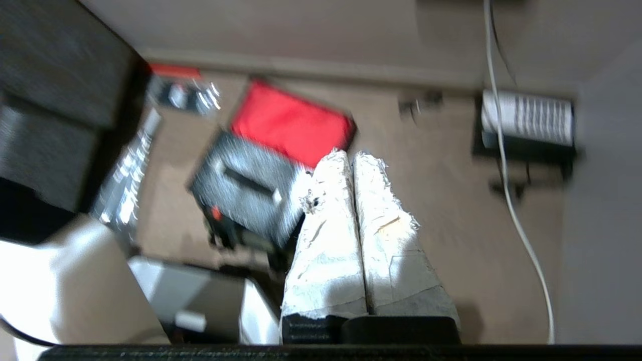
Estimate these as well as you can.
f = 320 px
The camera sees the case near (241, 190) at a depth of 27.9 inches.
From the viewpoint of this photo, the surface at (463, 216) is 30.1 inches away.
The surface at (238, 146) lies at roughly 28.6 inches from the camera.
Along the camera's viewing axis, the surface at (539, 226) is 28.8 inches out.
